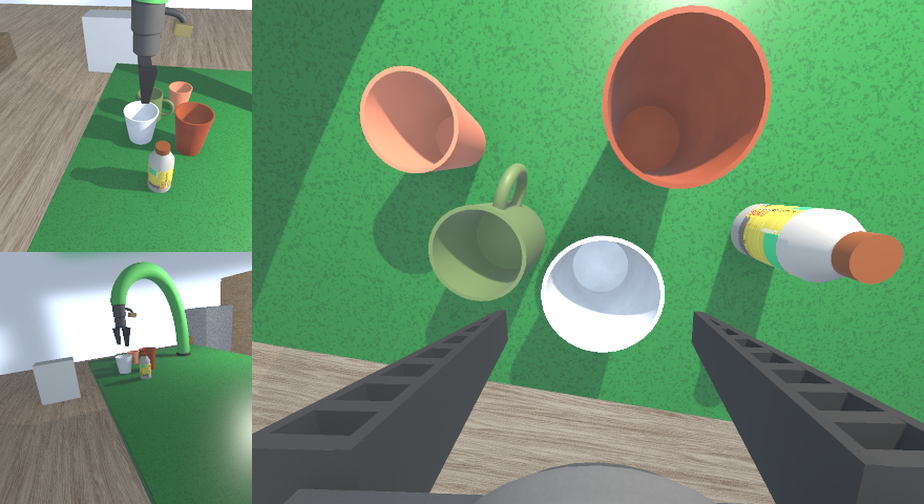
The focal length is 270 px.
Camera-to-mug at column 488, row 242 range?
Roughly 28.3 cm

Find the difference in distance from the camera, the cup at column 603, row 294 versus the bottle at column 815, row 243.
Roughly 10.4 cm

The spot at column 805, row 340 further away than the spot at column 834, row 40?
Yes

Measure how far the bottle at column 815, row 243 and the mug at column 488, row 242 are from each other.
Roughly 27.3 cm

From the spot at column 547, row 205, how far is the cup at column 603, row 294?
Roughly 10.9 cm

How far is the spot at column 265, row 154 from where the picture was taken?
Roughly 27.3 cm

